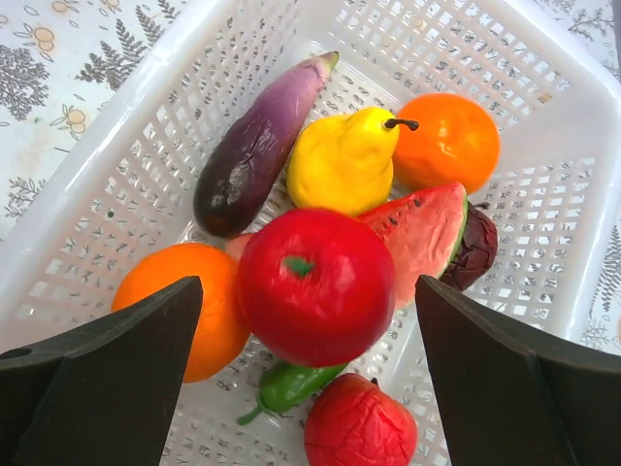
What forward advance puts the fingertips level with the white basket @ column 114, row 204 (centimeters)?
Close to 4.1 centimeters.

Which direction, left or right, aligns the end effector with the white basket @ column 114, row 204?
My answer: left.

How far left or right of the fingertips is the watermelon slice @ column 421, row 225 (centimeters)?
6.9 centimeters to the right or so.

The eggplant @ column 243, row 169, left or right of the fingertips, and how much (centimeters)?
It comes to 4.0 centimeters to the left.

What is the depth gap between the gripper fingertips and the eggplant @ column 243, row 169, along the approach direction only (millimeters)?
Around 97 millimeters forward.

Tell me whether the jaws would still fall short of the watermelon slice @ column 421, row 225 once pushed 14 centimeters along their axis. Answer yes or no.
no

